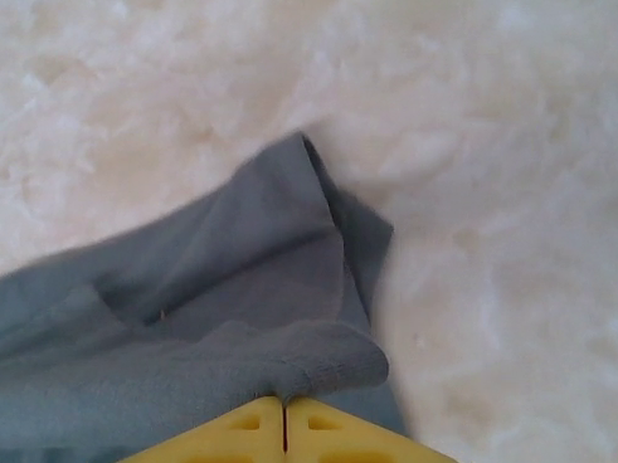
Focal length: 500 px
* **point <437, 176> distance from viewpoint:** 27 cm.
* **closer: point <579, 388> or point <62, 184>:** Point <579, 388>.
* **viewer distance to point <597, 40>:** 28 cm.
